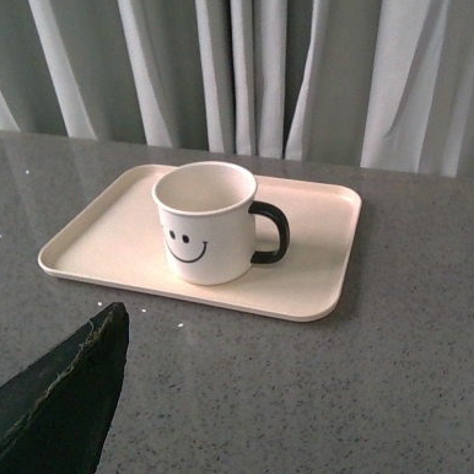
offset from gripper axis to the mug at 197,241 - Left 9.1cm, down 16.8cm
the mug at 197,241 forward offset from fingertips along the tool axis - 28.0cm
